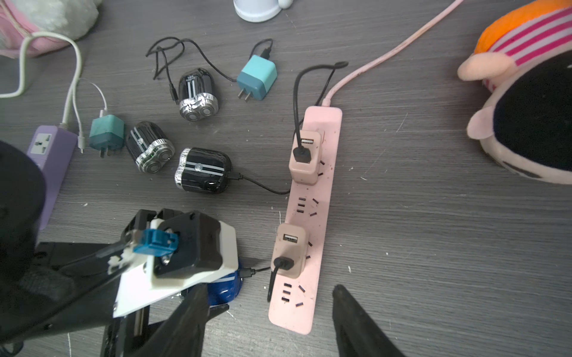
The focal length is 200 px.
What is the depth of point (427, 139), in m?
0.23
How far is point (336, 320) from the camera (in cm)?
8.9
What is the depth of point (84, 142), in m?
0.36
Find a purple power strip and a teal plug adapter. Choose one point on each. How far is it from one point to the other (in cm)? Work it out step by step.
Purple power strip: pixel (52, 145), depth ≈ 32.5 cm
Teal plug adapter: pixel (108, 127), depth ≈ 32.0 cm
Difference across the image ≈ 9.9 cm
Depth difference = 32.5 - 32.0 = 0.5 cm
Distance = √(difference across the image² + depth difference²) = √(9.9² + 0.5²) = 9.9 cm
